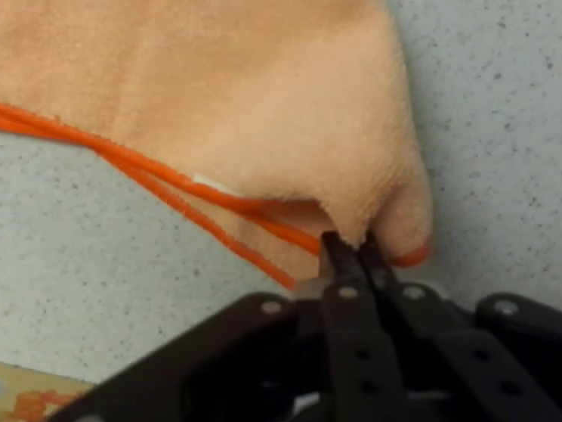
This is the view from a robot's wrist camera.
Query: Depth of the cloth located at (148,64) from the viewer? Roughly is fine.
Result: It's about 0.20 m away.
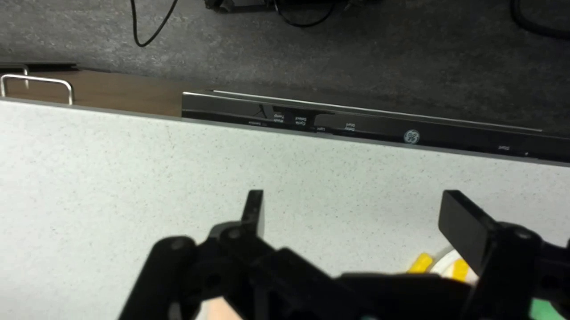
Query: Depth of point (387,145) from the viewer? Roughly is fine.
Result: It's about 0.39 m away.
